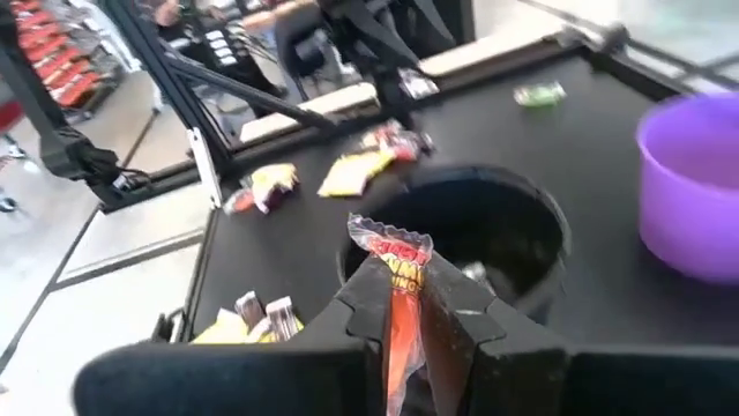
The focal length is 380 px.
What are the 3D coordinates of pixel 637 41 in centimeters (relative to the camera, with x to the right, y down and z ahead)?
(164.0, -100.1, 225.6)

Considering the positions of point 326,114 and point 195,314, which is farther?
point 326,114

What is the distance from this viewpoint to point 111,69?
4110mm

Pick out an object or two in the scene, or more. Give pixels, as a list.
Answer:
- reddish wrapped candy (395, 290)

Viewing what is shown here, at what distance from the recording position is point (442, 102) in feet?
2.332

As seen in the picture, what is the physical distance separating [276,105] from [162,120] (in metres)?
3.354

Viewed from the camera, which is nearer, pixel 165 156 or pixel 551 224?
pixel 551 224

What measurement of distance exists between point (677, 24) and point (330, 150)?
269.3cm

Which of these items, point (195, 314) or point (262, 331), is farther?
point (195, 314)

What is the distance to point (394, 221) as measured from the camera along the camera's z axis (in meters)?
0.372

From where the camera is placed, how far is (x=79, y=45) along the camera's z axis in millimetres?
3823

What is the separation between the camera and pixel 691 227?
0.315 m

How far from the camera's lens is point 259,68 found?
2.141 m

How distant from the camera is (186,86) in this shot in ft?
2.112

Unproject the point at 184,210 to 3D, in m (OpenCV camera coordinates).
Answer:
(-1.097, 0.030, 2.229)

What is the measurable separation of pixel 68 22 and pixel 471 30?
395.2cm

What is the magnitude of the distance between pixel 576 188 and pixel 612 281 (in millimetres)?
137

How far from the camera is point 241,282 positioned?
51.3 centimetres
